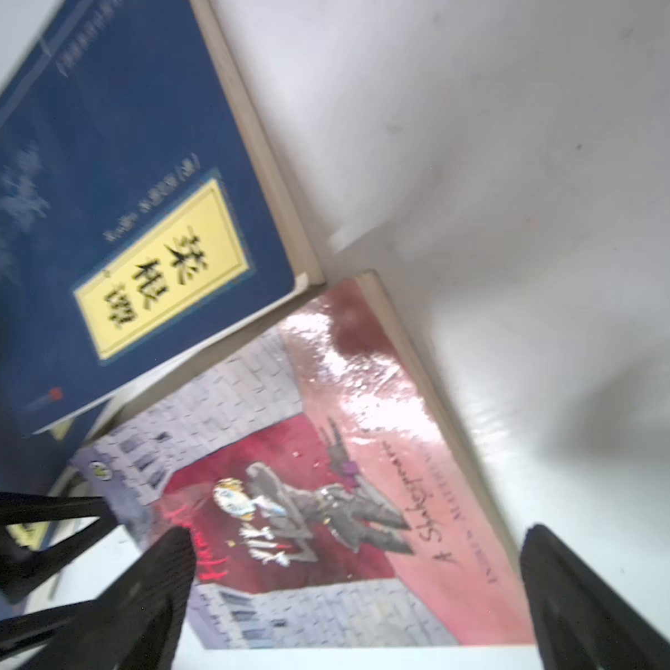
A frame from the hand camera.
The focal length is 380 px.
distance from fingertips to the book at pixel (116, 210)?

~140 millimetres

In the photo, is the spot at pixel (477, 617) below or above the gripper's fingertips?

below

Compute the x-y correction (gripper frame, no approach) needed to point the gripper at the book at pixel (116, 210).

left: 94 millimetres, up: 62 millimetres

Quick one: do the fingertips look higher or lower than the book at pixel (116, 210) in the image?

lower

